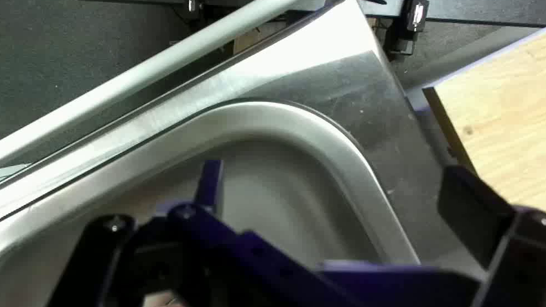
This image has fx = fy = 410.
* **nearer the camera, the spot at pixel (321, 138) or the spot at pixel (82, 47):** the spot at pixel (321, 138)
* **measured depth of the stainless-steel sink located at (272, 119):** 32.2 centimetres
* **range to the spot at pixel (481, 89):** 41.0 centimetres
